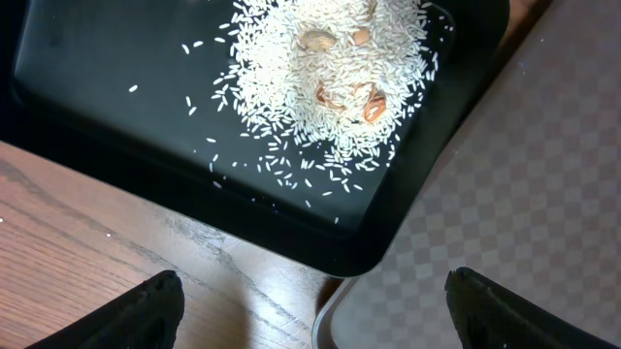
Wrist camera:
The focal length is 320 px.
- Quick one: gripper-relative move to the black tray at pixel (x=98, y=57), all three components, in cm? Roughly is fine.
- left by 13 centimeters, up by 5 centimeters and forward by 14 centimeters
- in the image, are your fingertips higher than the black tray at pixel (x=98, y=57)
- no
